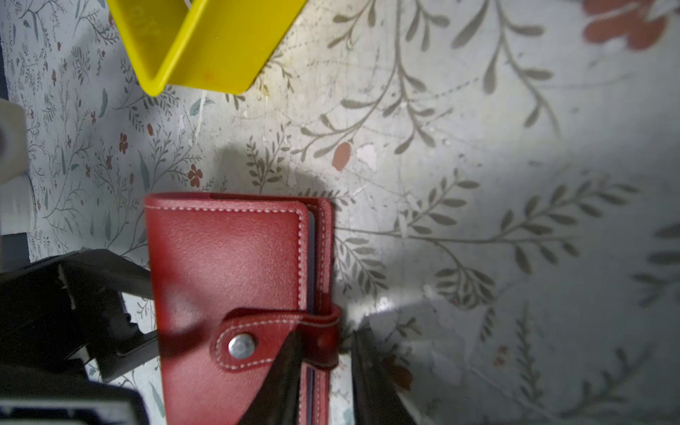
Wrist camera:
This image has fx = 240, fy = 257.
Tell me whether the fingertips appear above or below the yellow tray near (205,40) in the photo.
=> Below.
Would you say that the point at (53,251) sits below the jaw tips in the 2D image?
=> No.
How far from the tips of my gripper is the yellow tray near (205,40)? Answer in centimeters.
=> Roughly 11.3 cm.
